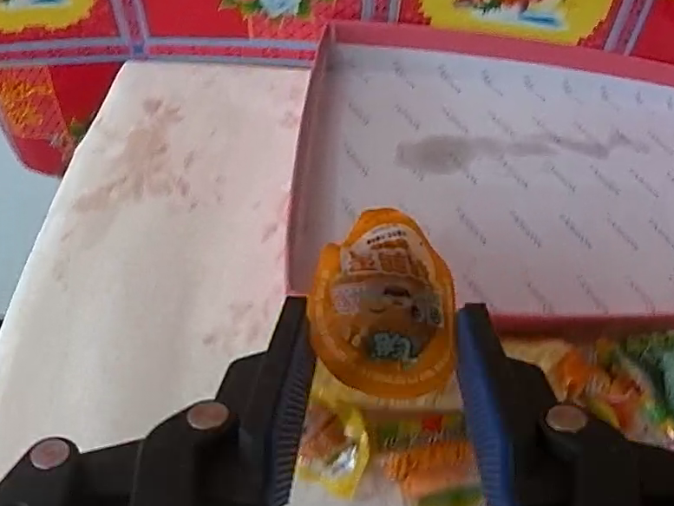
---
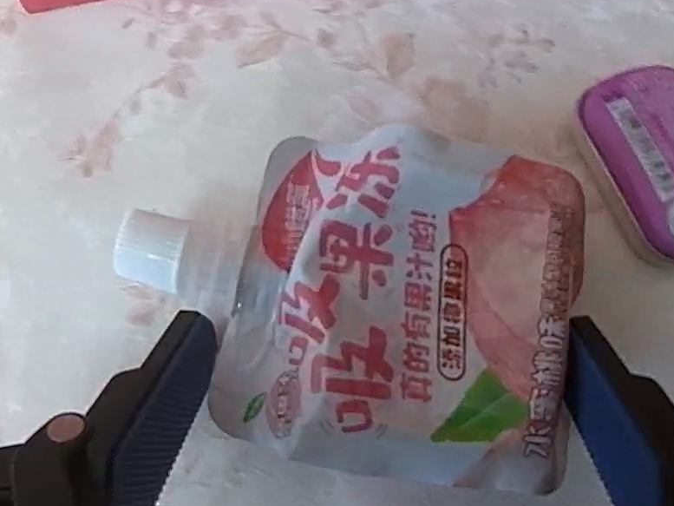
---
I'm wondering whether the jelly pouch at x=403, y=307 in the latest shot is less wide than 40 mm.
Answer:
No.
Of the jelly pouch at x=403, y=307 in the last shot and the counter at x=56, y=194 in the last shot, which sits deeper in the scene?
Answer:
The counter.
